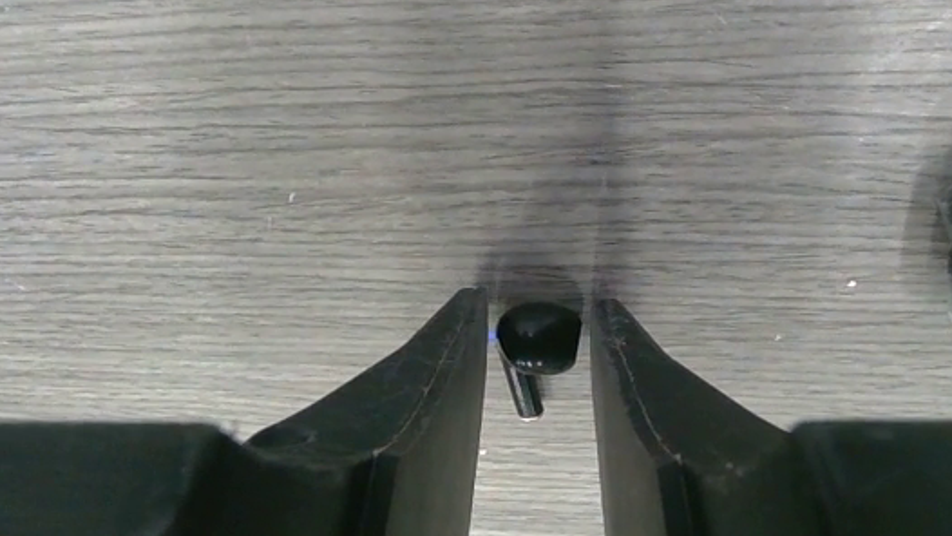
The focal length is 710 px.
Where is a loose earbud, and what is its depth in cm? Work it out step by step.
Pixel: (538, 332)
Edges: (502, 360), (574, 360)
Span in the image = 574 - 502 = 72 px
True span ≈ 1.5 cm
Depth = focal length × true span / span in the image = 710 × 1.5 / 72 = 14.8 cm
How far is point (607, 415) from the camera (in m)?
0.108
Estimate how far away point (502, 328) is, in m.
0.150
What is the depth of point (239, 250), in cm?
15.5
